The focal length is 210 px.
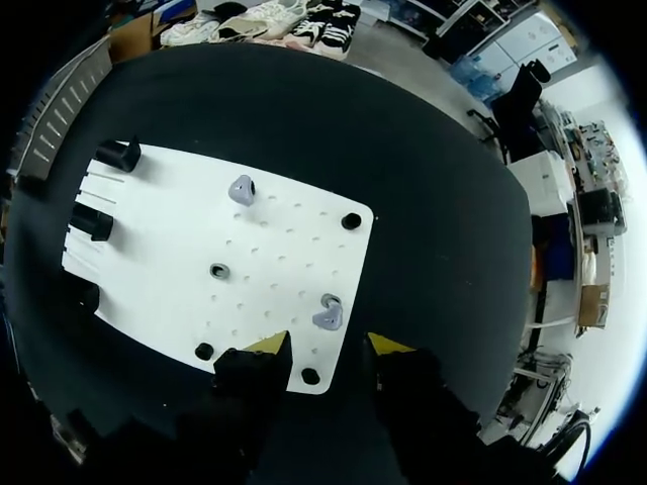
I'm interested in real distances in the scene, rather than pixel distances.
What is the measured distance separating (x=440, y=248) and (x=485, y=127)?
2.46 metres

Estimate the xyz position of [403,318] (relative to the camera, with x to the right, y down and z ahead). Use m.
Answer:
(0.069, 0.059, 0.179)

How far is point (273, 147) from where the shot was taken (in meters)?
0.16

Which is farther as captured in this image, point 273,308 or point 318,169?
point 318,169

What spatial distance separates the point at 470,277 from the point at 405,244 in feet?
0.35

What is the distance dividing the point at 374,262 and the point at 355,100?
0.17 metres

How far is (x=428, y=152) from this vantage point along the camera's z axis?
20.5 centimetres

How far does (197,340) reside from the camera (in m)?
0.13

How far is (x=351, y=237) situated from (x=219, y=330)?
0.12m

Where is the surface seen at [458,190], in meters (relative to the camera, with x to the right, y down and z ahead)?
(0.156, -0.076, 0.214)

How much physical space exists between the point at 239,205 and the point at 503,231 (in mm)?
344

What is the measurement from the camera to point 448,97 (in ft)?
4.55

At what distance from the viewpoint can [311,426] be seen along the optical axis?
149 millimetres

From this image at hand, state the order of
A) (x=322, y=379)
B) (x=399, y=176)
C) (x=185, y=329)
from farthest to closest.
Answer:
(x=399, y=176) > (x=322, y=379) > (x=185, y=329)

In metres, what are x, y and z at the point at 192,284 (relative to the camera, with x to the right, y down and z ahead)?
(-0.096, 0.022, 0.129)

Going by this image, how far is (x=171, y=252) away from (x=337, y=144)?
164 millimetres

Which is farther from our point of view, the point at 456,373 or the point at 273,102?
the point at 456,373

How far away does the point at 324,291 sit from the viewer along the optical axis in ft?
0.51

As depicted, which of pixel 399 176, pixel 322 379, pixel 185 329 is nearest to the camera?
pixel 185 329

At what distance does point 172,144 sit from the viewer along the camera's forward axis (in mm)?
134

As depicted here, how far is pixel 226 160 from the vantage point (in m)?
0.15

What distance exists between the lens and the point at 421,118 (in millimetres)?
210

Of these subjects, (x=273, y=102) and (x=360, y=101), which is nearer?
(x=273, y=102)
